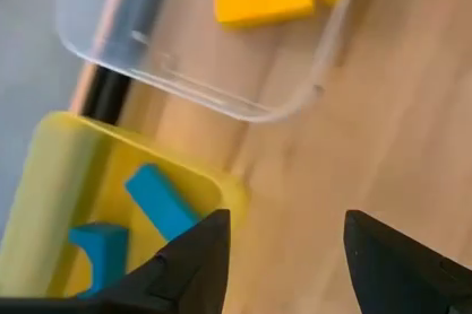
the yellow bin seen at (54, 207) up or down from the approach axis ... down
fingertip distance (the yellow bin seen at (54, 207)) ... 20.1 centimetres
